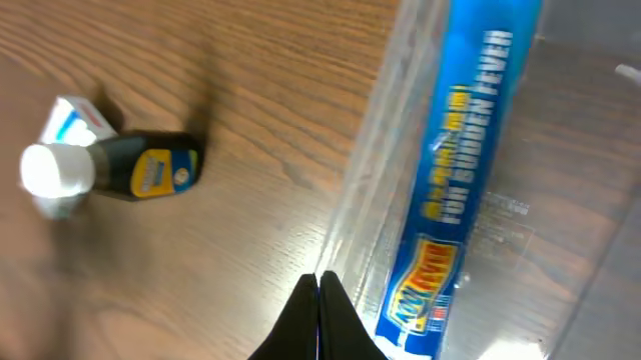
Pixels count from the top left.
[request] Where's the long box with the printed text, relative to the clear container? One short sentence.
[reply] The long printed box is inside the clear container.
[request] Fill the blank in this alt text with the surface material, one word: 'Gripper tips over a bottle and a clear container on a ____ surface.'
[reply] Wood
[request] how far away is the blue box at 466,171 from the container wall at 373,200
[reply] 0.089 meters
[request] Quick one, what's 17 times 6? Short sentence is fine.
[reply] 17 times 6 is 102.
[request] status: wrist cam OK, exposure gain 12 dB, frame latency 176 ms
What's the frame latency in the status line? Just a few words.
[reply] 176 ms
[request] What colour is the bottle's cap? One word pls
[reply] White
